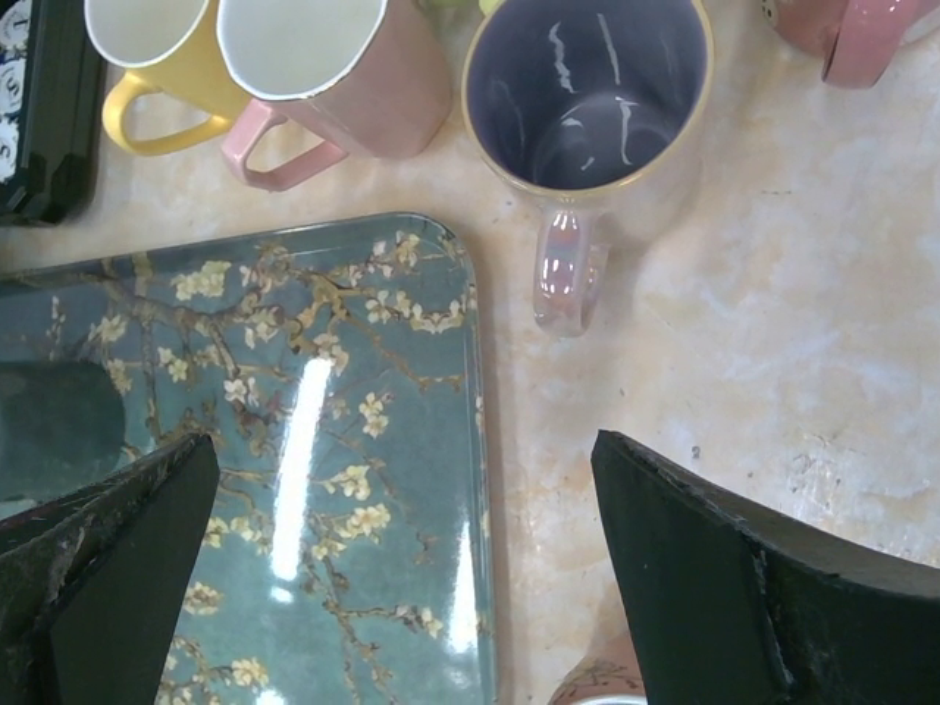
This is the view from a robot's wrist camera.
- The pink mug at pixel (854, 33) stays where it is. Does the tray at pixel (284, 341) need to be moved left or right to reach it?
- Right
- i need to know: does the pink mug at pixel (854, 33) go farther from the camera or closer to the camera when it's moved to the tray at pixel (284, 341)?
- Farther
- Which is it in the photo: is the tray at pixel (284, 341) up or down from the pink mug at pixel (854, 33)?
- Down
